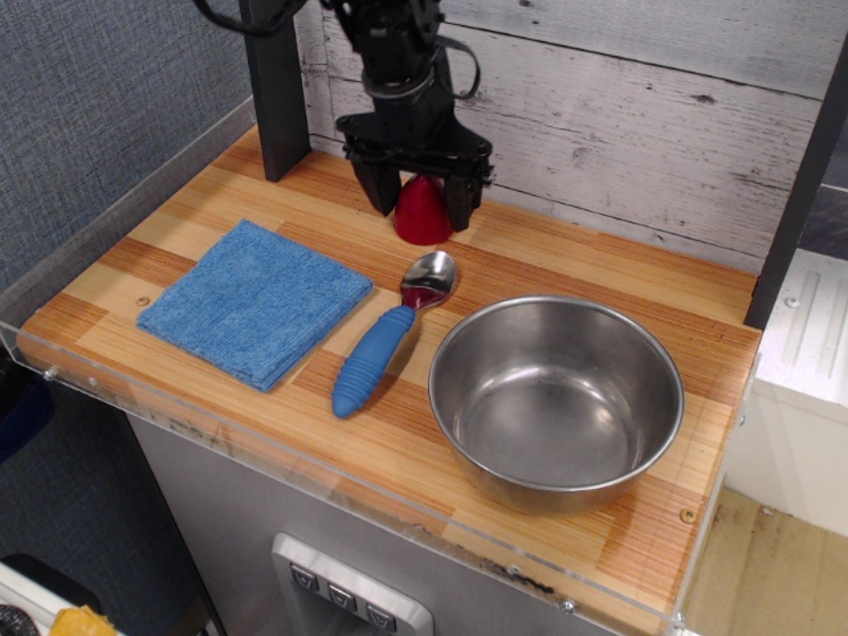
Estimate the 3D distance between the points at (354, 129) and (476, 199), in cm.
9.0
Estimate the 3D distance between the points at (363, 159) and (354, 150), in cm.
0.9
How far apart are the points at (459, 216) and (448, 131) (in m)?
0.05
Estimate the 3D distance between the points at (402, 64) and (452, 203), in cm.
9.8
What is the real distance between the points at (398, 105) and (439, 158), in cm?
5.3
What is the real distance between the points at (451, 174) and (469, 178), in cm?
1.2
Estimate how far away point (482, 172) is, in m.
0.48
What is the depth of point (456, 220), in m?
0.51
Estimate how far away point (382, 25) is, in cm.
41.4
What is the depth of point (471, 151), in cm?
46.3
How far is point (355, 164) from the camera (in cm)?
50.4
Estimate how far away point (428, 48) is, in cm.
42.5
